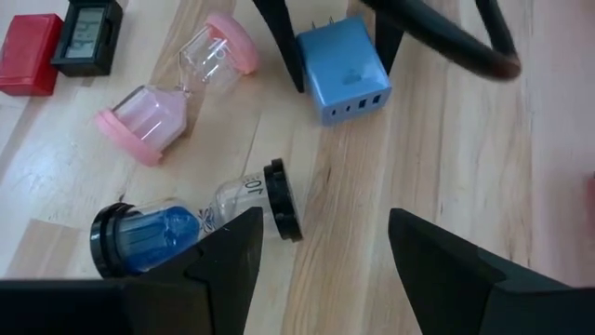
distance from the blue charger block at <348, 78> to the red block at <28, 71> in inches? 8.9 in.
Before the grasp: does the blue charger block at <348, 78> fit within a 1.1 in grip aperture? No.
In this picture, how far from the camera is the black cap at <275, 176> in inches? 5.9 in.
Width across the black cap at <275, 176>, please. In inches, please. 0.4 in.
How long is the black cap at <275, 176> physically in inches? 1.6 in.
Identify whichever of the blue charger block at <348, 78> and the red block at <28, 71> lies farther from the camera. The red block.
